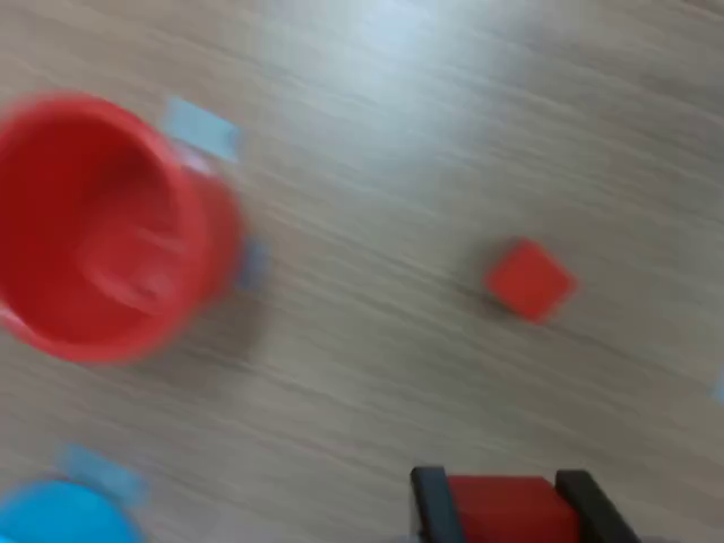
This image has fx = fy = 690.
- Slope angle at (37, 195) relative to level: 85°
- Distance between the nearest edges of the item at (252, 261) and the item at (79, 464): 10.8 cm
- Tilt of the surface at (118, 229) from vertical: 82°
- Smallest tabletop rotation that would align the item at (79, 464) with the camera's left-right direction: 22°
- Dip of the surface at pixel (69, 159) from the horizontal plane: 85°
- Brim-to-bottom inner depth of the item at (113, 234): 6.9 cm
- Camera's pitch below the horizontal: 79°
